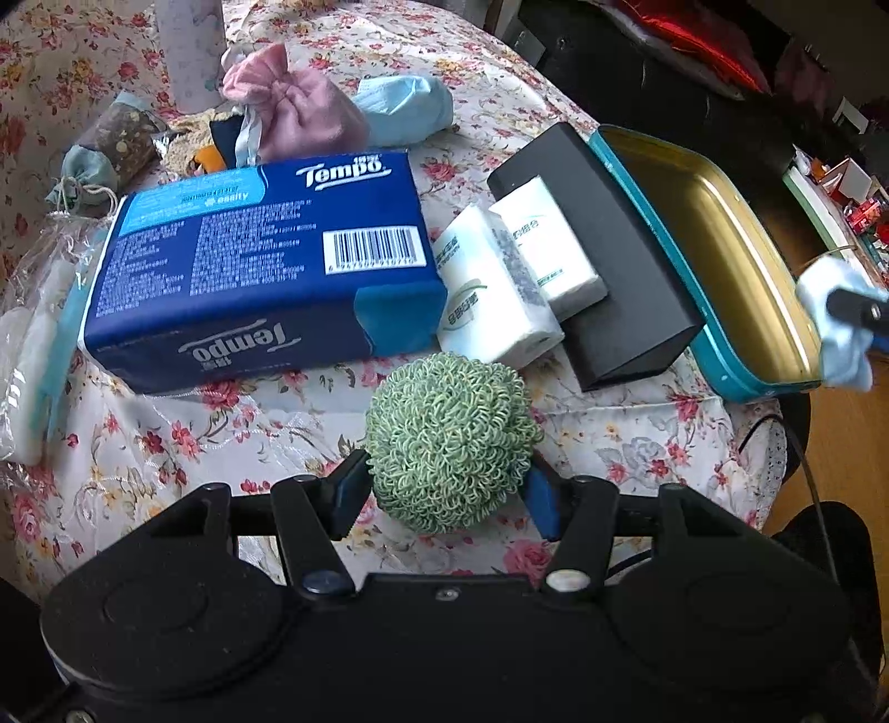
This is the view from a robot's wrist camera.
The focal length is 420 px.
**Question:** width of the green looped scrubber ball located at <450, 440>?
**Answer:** 0.052 m

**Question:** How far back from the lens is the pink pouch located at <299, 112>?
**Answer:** 0.174 m

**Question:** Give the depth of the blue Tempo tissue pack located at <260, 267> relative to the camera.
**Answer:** 0.141 m

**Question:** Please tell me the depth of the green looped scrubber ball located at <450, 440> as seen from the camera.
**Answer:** 0.114 m

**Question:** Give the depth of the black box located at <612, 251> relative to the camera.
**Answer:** 0.199 m

